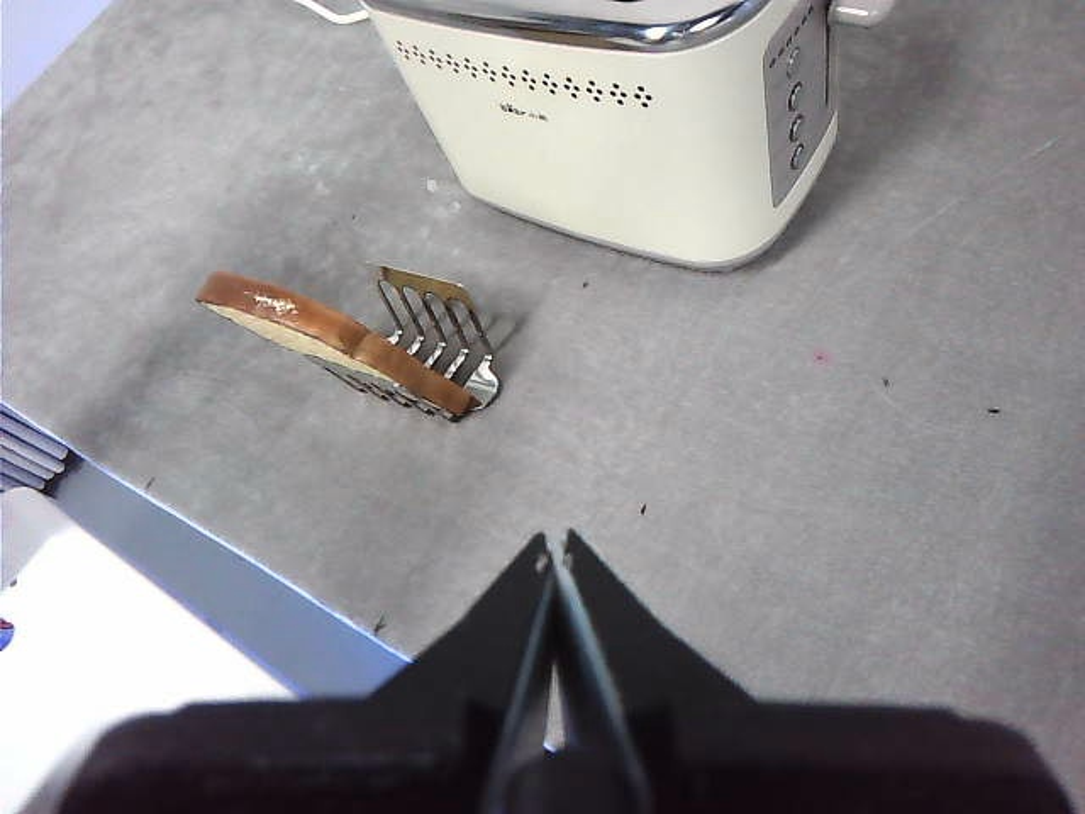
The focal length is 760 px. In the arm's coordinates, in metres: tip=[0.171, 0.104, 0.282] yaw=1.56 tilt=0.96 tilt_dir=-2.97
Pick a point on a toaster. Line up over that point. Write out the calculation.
Toaster: at (656, 128)
Going straight down, the gripper lands at: (698, 784)
Offset right in the picture ≈ 0.016 m (as if seen from straight overhead; perspective puts the point's pixel left of the landing spot)
Offset up in the picture ≈ 0.277 m
Picture right, in the arm's axes = (cos(yaw), sin(yaw)) = (cos(1.56), sin(1.56)) = (0.011, 1.000)
Picture up, in the arm's axes = (-sin(yaw), cos(yaw)) = (-1.000, 0.011)
Move = offset right × picture right + offset up × picture up = 0.016 × (0.011, 1.000) + 0.277 × (-1.000, 0.011) = (-0.277, 0.019) m
Target = tip + move = (0.171, 0.104) + (-0.277, 0.019) = (-0.106, 0.123) m
Distance to move = √((-0.277)² + 0.019²) = 0.278 m
Lined up already (within 0.02 m)? 0.278 ≥ 0.02, so no
